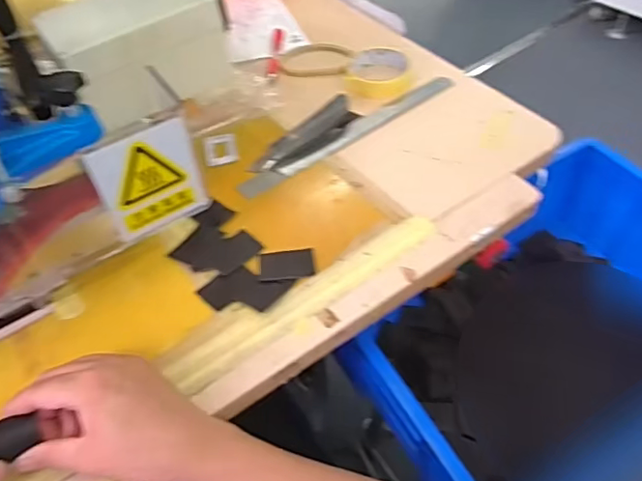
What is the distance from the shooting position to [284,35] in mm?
816

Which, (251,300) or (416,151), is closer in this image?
(251,300)

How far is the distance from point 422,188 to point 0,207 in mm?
403

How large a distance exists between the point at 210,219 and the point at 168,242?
52 mm

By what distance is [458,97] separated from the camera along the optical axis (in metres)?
0.68

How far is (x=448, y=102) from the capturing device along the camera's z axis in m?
0.68

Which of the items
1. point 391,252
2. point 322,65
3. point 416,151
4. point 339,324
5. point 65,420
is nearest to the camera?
point 65,420

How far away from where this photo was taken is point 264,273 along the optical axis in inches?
20.61

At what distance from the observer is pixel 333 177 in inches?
23.91

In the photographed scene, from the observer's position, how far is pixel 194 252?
53.7 cm

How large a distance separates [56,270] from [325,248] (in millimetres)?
256

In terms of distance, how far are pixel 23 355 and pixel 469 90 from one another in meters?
0.58

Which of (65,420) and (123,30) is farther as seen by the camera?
(123,30)

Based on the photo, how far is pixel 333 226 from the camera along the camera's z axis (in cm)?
56.1

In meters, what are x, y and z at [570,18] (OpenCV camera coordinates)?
(1.156, -1.026, 2.490)

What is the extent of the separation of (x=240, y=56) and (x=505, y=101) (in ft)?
1.22

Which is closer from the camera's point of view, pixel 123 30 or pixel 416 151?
pixel 123 30

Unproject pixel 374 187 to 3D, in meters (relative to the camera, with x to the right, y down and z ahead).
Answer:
(0.060, -0.059, 0.599)

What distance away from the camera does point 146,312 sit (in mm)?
493

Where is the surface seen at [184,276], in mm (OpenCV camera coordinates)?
(-131, 35, 515)

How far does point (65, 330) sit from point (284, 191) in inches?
10.13

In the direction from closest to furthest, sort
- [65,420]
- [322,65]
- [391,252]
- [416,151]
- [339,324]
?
[65,420] < [339,324] < [391,252] < [416,151] < [322,65]

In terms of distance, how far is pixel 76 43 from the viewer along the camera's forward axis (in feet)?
1.58
